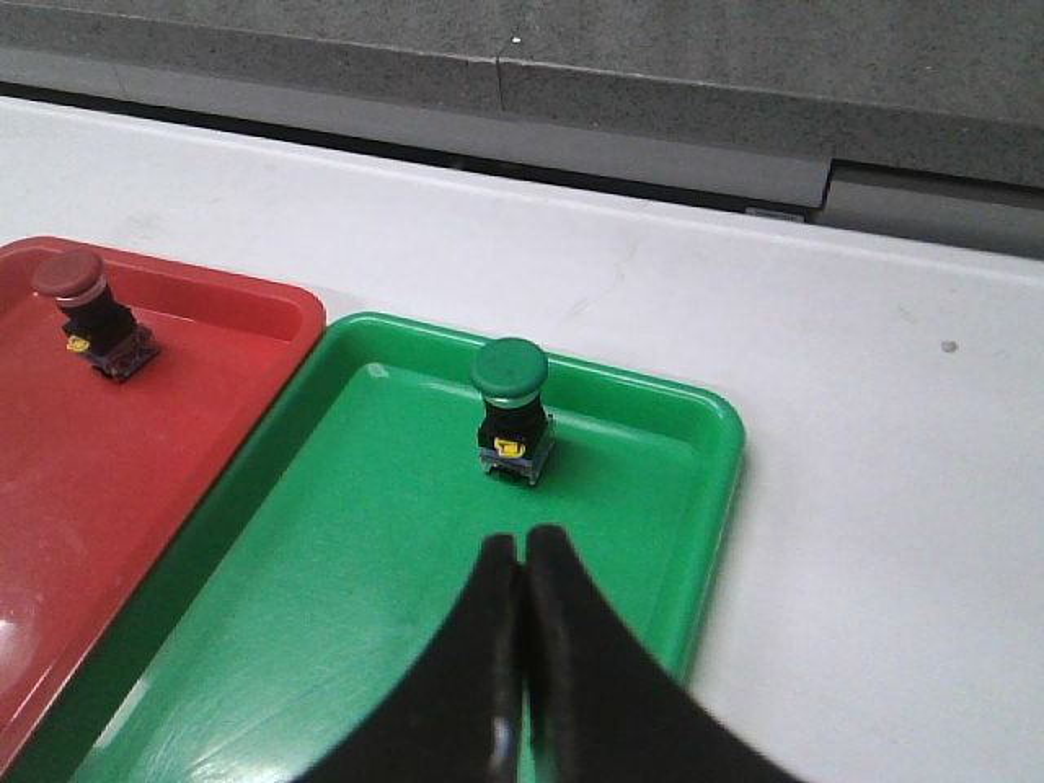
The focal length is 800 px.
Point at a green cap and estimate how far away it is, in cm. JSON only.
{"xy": [509, 371], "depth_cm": 37.8}
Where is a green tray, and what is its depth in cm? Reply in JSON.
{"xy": [361, 498], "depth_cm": 42.7}
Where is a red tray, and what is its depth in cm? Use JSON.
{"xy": [106, 464], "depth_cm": 45.6}
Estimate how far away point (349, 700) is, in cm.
35.6
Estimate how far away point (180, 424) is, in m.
0.474
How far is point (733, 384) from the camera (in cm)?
46.4
